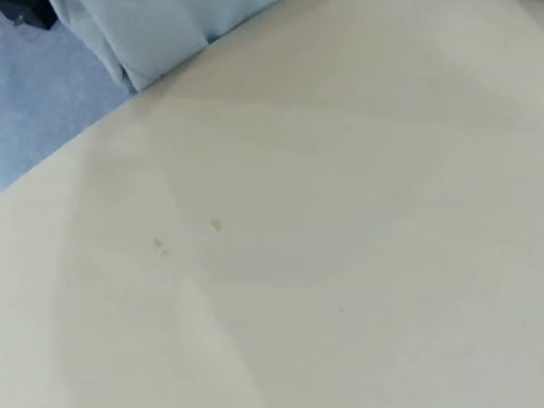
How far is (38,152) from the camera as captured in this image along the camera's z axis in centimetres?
165.7

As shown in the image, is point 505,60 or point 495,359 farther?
point 505,60

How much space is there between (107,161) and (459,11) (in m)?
0.406

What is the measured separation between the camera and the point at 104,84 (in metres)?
1.721

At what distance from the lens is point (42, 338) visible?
1.578ft

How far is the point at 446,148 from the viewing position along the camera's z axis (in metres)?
0.492

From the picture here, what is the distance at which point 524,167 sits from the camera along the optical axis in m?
0.473

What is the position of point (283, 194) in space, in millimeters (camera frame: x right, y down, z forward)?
(11, -8, 500)

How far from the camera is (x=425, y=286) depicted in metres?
0.446

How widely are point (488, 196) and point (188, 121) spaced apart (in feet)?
0.973

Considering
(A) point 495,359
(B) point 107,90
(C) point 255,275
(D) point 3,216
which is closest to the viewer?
(A) point 495,359

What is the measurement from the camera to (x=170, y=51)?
0.560 m

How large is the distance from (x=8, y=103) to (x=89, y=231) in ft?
4.931

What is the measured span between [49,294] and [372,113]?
0.355 m

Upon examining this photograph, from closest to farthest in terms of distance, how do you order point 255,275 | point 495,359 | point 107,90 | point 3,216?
point 495,359 → point 255,275 → point 3,216 → point 107,90

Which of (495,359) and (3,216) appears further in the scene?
(3,216)

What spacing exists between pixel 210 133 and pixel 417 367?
292mm

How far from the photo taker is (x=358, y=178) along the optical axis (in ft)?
1.622

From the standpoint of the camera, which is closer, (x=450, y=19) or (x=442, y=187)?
(x=442, y=187)

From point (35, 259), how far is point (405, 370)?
1.199 ft

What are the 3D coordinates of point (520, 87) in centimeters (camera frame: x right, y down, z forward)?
(24.8, -11.8, 50.7)

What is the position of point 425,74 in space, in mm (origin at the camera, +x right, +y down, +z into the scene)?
(154, -130, 528)

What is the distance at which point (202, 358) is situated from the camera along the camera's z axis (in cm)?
45.1
